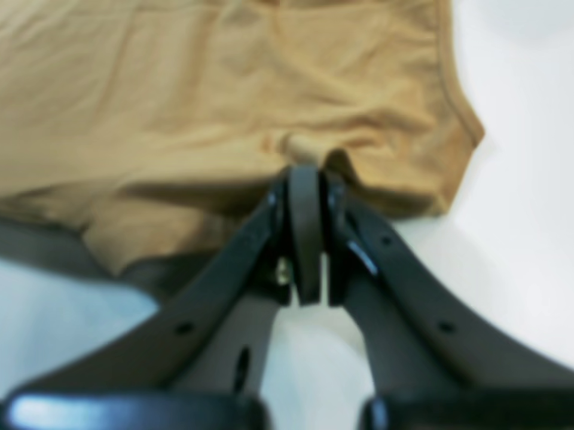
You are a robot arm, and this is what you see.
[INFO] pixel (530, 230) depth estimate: 18 centimetres
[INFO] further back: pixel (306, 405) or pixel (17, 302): Pixel (17, 302)
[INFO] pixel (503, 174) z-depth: 19 centimetres
